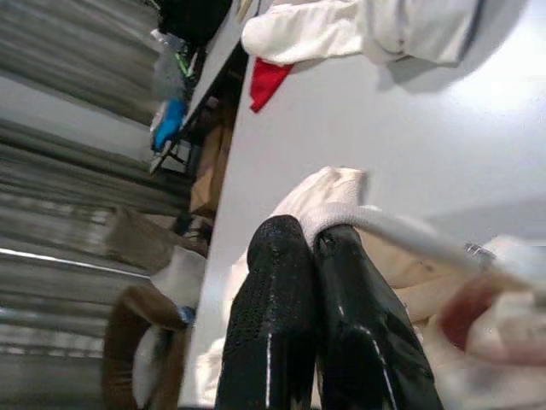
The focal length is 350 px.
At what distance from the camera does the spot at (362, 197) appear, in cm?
36.0 centimeters
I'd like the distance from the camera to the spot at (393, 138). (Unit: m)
0.341 meters
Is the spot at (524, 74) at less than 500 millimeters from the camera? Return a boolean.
True
